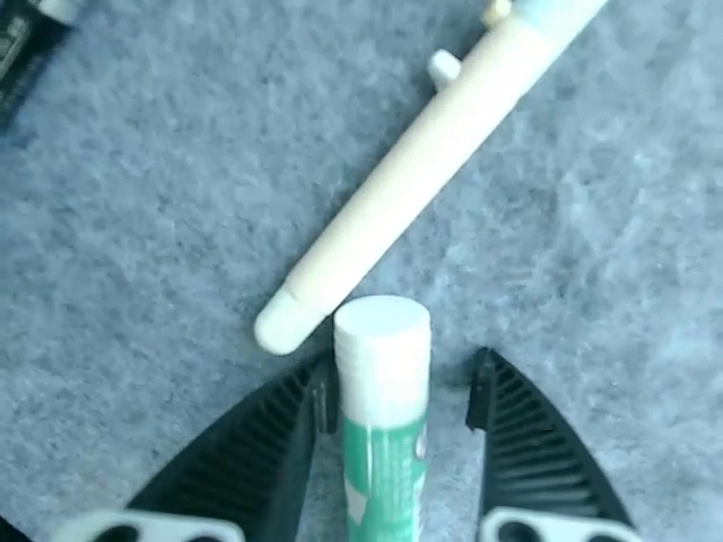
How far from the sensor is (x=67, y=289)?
0.115 metres

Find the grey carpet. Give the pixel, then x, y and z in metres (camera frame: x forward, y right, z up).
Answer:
(147, 225), at (0.109, -0.049, 0.010)

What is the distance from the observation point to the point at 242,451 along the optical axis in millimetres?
92

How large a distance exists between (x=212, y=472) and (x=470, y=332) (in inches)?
2.41

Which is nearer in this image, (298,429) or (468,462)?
(298,429)

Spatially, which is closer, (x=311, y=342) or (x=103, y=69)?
(x=103, y=69)

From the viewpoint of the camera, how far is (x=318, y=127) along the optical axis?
0.101m

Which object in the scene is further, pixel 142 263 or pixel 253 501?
pixel 142 263

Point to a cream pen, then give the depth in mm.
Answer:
(418,182), 95 mm

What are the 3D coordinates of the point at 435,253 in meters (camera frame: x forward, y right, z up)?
(0.110, 0.013, 0.004)

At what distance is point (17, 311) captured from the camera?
0.385 ft

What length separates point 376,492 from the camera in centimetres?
11.2

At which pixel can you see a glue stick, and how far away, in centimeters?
(383, 339), 9.7 centimeters

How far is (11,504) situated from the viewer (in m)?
0.140

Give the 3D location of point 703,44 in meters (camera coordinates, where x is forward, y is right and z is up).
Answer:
(0.094, 0.061, 0.042)

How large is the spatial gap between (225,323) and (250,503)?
1.83 inches

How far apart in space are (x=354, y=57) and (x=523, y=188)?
0.042 meters

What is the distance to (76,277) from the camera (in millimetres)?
114

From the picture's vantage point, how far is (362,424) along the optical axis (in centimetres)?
10.6
